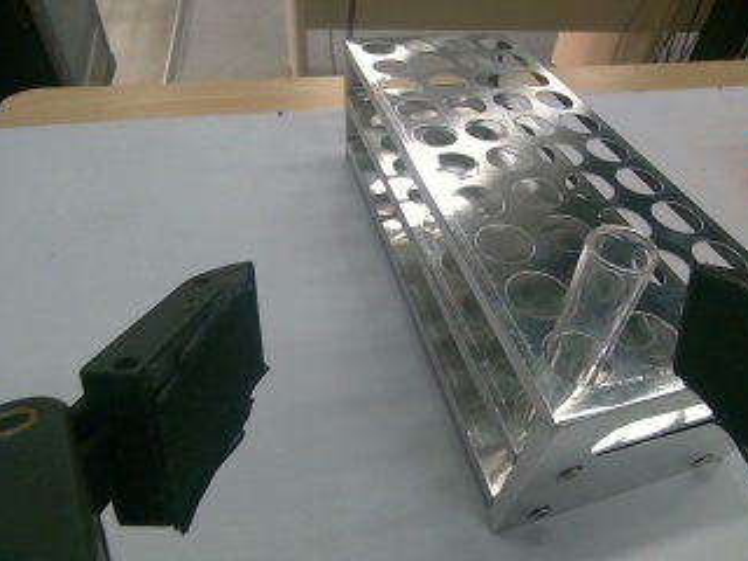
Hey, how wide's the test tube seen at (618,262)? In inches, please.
0.6
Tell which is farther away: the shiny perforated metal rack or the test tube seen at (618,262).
shiny perforated metal rack
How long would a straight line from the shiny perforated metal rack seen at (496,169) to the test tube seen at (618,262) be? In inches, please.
3.5
